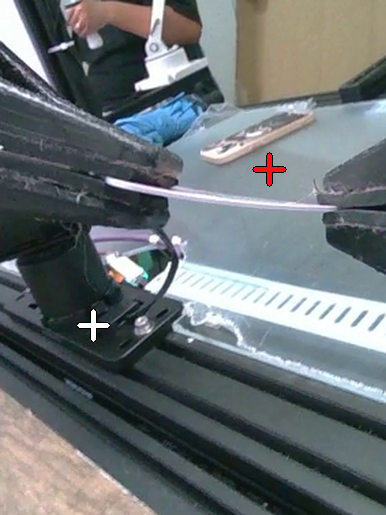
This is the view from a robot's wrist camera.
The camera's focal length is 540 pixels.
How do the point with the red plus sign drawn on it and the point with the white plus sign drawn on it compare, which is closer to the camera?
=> The point with the white plus sign drawn on it
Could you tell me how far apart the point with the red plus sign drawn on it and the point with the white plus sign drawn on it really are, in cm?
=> 28.5 cm
